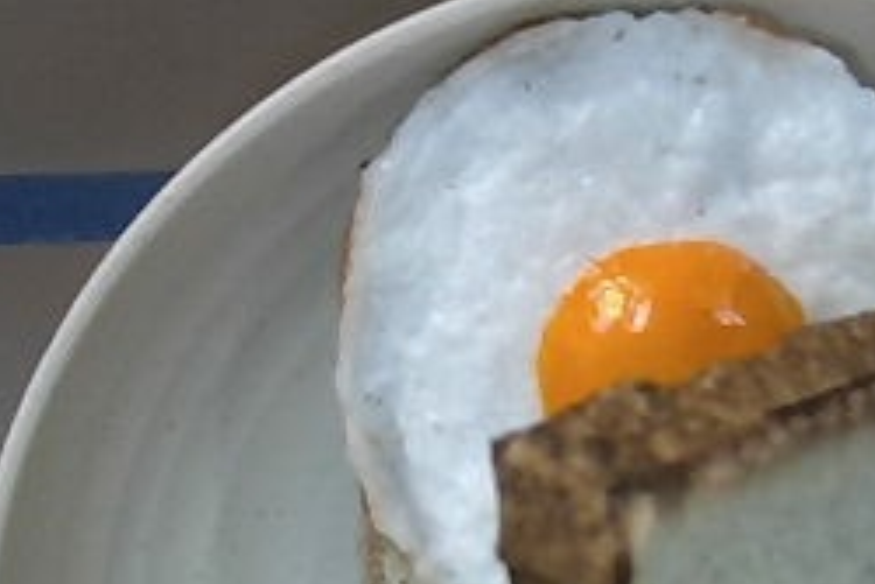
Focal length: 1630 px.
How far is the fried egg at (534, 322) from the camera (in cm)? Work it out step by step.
Actual size ≈ 8.3 cm
Opposite edges: (356, 467), (844, 70)
Size in the image = sqrt((844 - 356)^2 + (467 - 70)^2) = 629 px
Distance = focal length * actual size / size in the image = 1630 * 8.3 / 629 = 21.5 cm
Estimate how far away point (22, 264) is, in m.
0.237
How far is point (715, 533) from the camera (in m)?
0.131
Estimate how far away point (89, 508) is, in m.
0.224
